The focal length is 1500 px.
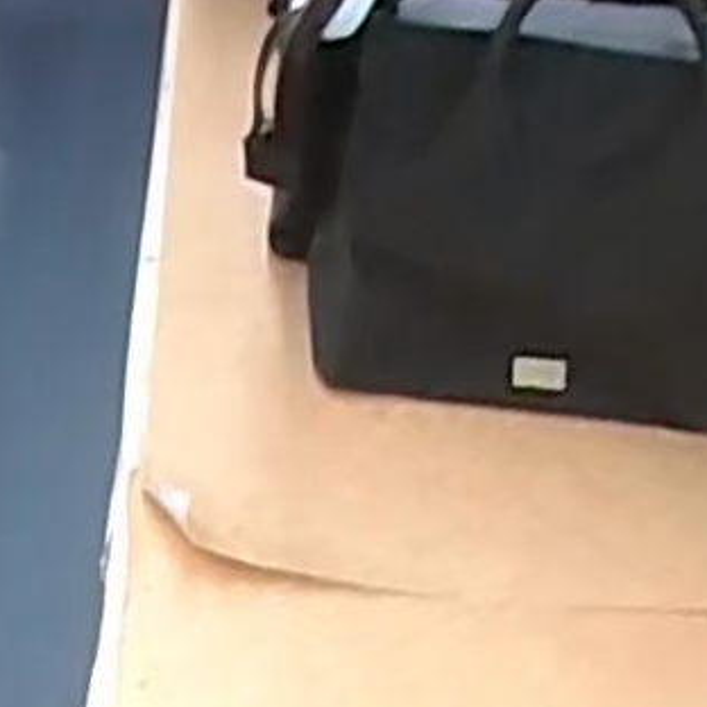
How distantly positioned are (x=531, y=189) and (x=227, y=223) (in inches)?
7.98

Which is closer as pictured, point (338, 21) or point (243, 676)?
point (243, 676)

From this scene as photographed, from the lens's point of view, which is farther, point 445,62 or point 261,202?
point 261,202

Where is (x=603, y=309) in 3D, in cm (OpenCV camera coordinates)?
(12.8, -2.2, 78.9)

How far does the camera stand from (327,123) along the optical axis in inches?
30.95

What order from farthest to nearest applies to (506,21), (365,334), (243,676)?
(365,334) > (506,21) > (243,676)

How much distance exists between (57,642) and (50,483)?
23.2 cm

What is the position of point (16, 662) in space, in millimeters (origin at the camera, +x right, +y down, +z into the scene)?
(-459, 423, 2014)

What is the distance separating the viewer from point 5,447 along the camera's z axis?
1.94 metres

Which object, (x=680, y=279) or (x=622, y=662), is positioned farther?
(x=680, y=279)

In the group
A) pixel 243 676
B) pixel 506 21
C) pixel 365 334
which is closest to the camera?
pixel 243 676

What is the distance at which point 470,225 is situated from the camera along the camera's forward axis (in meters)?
0.79

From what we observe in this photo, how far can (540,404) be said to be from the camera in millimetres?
816

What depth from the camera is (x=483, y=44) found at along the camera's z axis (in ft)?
2.43

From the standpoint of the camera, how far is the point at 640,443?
0.80 m

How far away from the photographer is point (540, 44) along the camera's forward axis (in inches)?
29.11

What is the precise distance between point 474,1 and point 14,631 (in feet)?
4.87

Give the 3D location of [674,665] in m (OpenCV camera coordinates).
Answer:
(0.145, 0.142, 0.696)

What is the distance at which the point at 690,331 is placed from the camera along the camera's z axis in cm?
77.8

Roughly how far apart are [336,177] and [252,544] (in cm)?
22.2

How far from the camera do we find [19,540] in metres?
1.98

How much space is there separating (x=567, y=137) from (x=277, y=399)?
0.664ft

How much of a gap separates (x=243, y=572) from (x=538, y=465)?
17.7 cm
